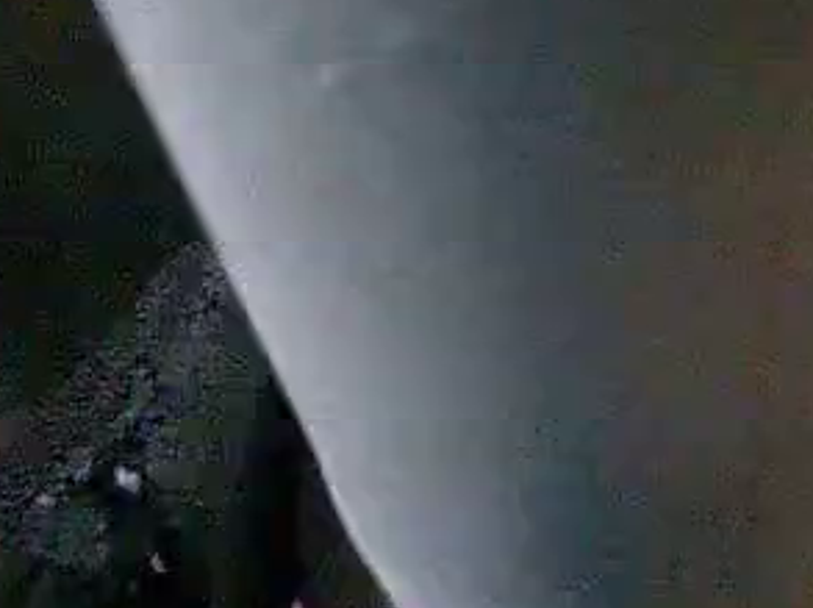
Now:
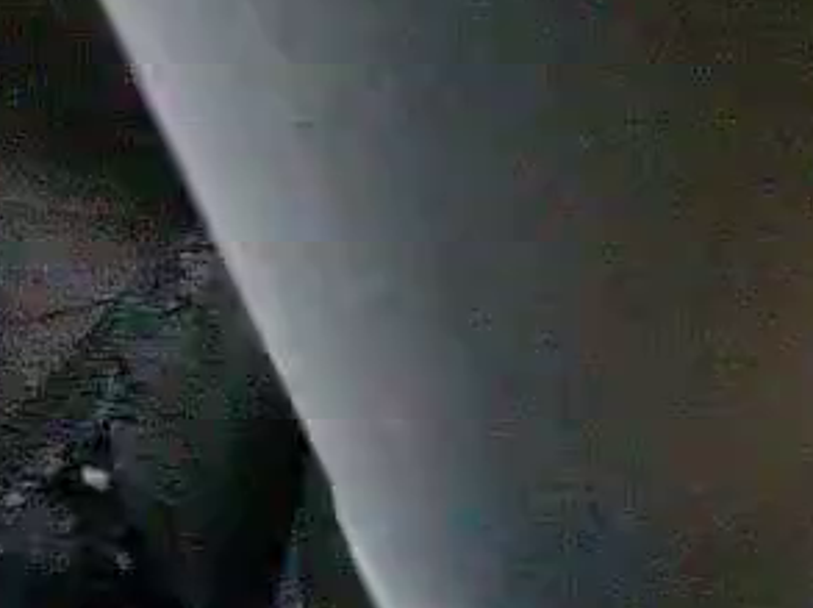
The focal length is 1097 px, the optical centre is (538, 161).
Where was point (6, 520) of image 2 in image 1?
on the gripper
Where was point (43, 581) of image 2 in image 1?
on the gripper
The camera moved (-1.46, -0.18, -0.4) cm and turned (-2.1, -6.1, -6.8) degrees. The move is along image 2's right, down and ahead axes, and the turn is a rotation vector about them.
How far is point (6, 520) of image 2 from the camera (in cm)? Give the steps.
Same point in image 1: it moves with the camera, so can't triangulate
Depth ≈ 6.2 cm
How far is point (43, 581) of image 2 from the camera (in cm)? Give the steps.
Same point in image 1: it moves with the camera, so can't triangulate
Depth ≈ 6.0 cm
